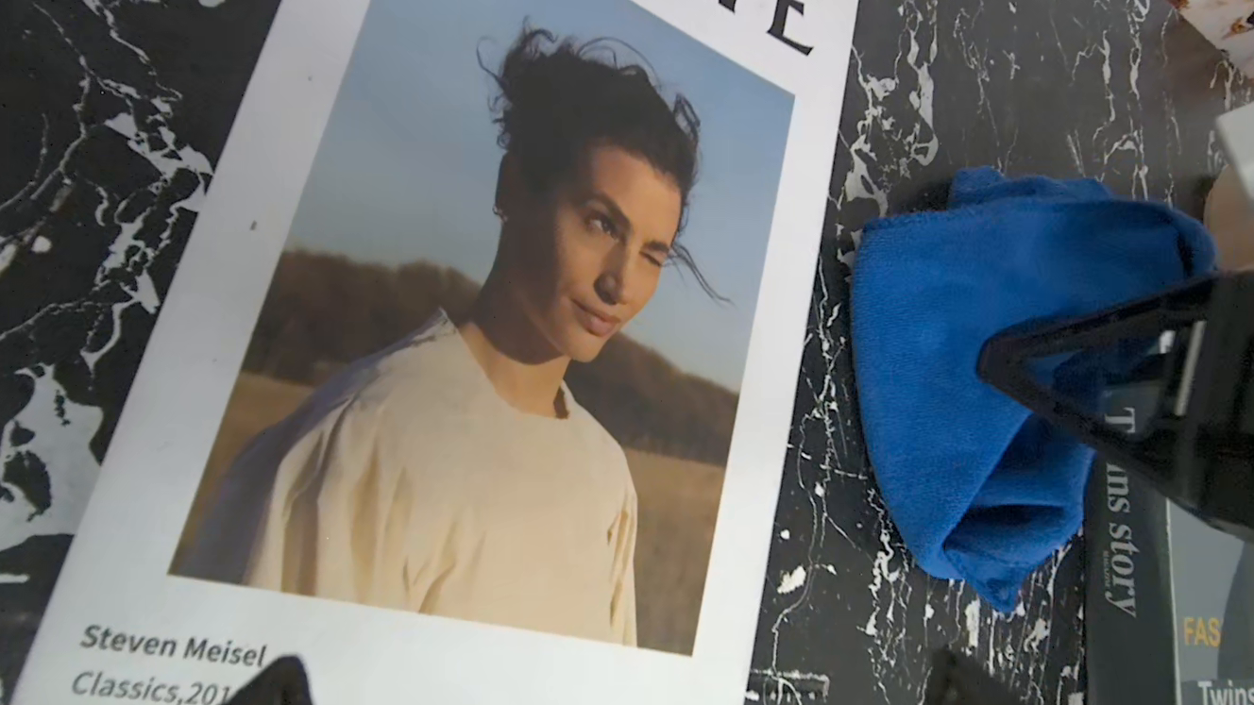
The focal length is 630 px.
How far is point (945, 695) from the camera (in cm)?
9.5
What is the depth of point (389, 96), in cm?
19.6
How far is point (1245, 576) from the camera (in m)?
0.338
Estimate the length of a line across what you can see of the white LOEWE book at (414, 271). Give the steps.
Actual size: about 21.0 cm
Endpoints: (193, 235), (803, 336)
Apparent size = sqrt((803 - 193)^2 + (336 - 235)^2) = 618 px
